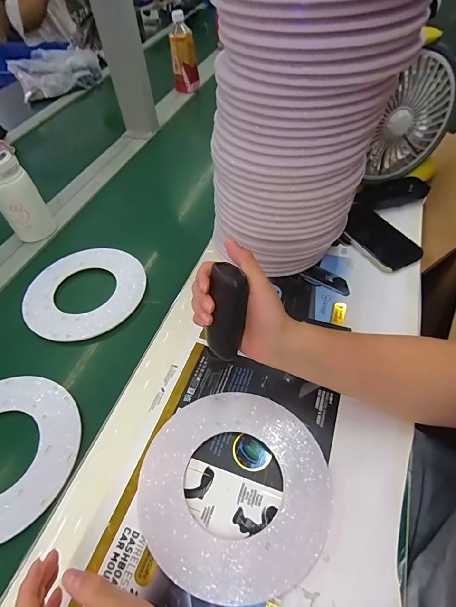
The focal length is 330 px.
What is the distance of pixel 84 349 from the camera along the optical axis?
1.548ft

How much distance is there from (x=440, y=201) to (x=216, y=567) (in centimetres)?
64.1

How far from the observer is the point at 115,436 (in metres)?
0.376

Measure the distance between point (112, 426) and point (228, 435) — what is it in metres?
0.138

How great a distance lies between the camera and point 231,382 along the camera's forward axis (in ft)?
1.380

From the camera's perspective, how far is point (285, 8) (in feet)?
1.197

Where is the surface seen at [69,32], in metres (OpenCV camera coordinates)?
(-0.809, -1.378, 1.768)

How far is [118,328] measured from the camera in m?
0.493

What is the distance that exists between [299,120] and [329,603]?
1.650 ft

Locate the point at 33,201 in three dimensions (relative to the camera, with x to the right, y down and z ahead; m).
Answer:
(-0.350, -0.181, 0.604)

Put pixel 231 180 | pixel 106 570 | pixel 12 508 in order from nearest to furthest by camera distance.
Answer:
1. pixel 106 570
2. pixel 12 508
3. pixel 231 180

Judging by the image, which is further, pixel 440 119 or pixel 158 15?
pixel 158 15

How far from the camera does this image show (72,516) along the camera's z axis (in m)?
0.328

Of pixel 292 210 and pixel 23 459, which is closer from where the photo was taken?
pixel 23 459

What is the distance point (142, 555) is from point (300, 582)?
0.488ft

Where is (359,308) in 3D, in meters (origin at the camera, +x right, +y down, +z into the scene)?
(0.191, 0.009, 0.491)

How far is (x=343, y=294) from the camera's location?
50.4 centimetres

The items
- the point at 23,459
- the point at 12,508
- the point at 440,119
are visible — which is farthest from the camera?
the point at 440,119

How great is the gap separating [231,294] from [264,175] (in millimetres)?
236

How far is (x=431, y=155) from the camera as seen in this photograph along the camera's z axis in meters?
0.621

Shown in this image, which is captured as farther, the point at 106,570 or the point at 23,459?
the point at 23,459

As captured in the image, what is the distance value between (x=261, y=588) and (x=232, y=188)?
46.6cm

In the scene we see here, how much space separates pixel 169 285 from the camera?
1.811 ft
